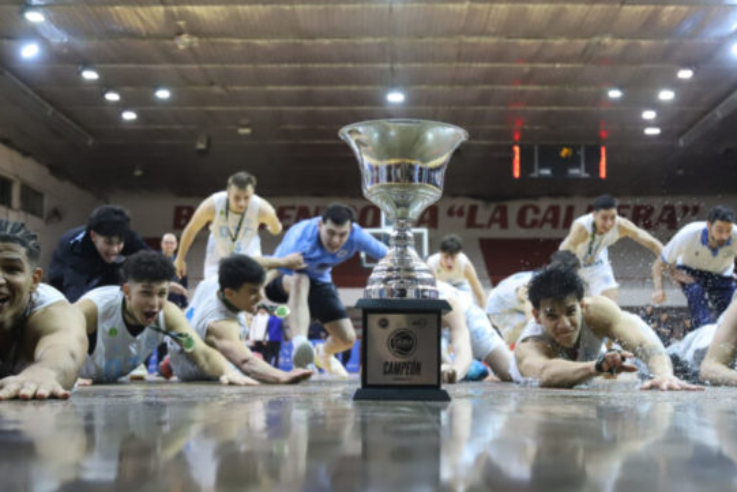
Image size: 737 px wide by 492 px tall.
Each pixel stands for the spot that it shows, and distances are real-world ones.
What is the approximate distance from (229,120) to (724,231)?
725cm

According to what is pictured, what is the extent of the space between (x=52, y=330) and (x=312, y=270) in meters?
2.85

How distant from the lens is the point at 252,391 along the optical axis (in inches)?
103

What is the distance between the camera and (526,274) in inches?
213

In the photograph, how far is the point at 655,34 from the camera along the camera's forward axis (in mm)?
7486

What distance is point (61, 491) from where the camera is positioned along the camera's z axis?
71 centimetres

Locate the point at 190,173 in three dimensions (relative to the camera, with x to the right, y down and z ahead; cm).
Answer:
(-327, -132, 1398)

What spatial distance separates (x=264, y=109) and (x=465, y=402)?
858 centimetres

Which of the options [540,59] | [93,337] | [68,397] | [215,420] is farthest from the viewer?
[540,59]

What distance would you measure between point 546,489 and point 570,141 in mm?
11111

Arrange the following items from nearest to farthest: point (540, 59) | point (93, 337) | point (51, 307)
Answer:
point (51, 307) < point (93, 337) < point (540, 59)

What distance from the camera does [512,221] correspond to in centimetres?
1579

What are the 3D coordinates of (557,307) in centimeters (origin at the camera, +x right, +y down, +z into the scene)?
(74, 24, 289)

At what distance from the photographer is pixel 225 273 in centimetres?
384

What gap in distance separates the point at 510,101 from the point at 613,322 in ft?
22.8

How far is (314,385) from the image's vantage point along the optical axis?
333 centimetres

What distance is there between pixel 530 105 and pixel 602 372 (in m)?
7.72

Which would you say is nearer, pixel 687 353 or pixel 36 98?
pixel 687 353

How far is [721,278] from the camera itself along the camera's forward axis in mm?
5526

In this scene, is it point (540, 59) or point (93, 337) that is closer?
point (93, 337)

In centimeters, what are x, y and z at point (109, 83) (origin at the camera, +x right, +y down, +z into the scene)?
(-312, -195, 923)

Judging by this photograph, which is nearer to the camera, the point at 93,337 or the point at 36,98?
the point at 93,337

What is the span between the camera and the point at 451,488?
0.72m
